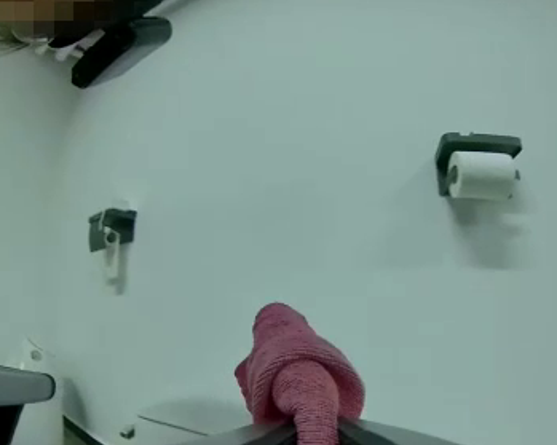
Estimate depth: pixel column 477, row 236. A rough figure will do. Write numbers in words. Forty-one centimetres
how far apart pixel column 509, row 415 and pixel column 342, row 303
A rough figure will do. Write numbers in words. Forty-six centimetres
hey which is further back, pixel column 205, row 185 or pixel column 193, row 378 Pixel column 205, row 185
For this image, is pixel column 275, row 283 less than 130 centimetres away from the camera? Yes
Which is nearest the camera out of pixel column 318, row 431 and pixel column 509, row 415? Pixel column 318, row 431
